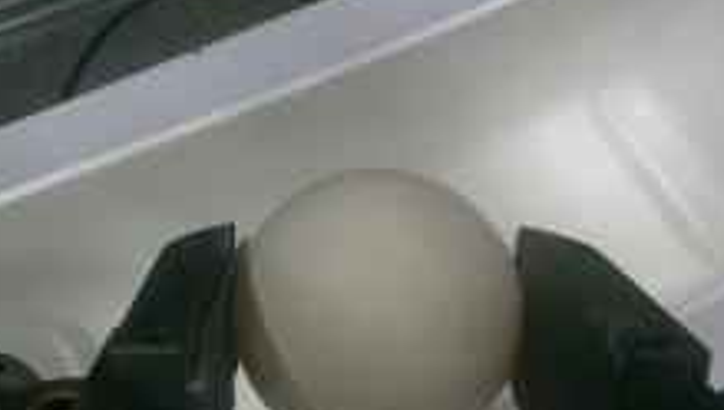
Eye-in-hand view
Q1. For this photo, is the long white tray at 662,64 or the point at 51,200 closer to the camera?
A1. The point at 51,200

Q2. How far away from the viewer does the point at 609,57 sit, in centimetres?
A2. 28 cm

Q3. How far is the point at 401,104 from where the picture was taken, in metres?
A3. 0.22 m

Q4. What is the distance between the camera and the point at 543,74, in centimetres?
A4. 26 cm

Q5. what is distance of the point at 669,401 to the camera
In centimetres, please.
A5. 7 cm

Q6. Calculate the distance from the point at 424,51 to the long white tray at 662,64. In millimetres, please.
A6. 130 mm

